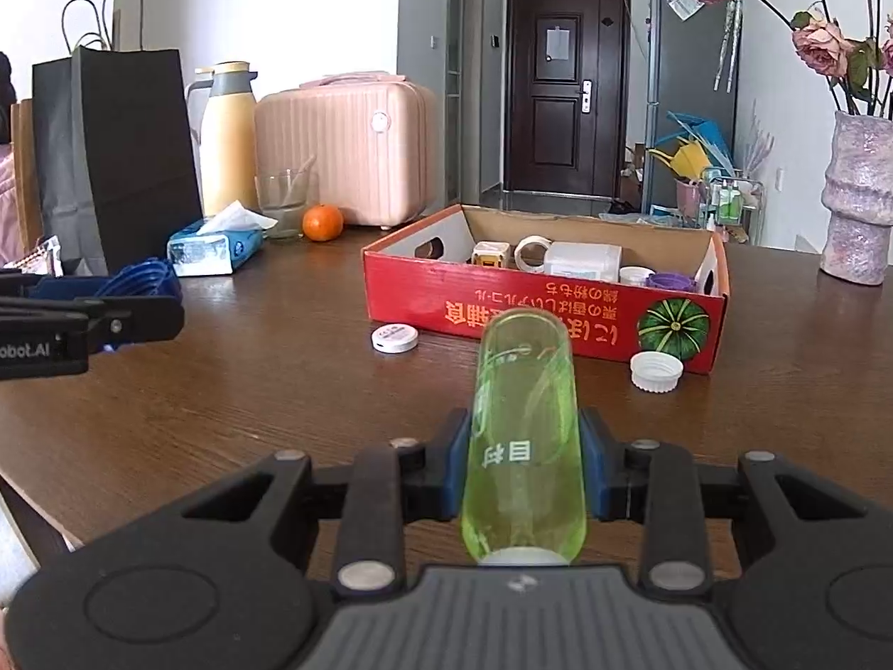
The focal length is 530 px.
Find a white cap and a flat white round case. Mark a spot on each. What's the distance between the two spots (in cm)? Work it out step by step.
White cap: at (656, 371), depth ~ 38.9 cm
Flat white round case: at (393, 336), depth ~ 45.0 cm
Difference across the image ~ 21.5 cm
Depth difference = 45.0 - 38.9 = 6.1 cm
Straight-line distance = sqrt(difference across the image**2 + depth difference**2) = sqrt(21.5**2 + 6.1**2) = 22.3 cm
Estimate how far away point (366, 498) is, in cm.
7.4
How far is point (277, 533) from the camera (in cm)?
6.4
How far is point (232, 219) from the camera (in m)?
0.610
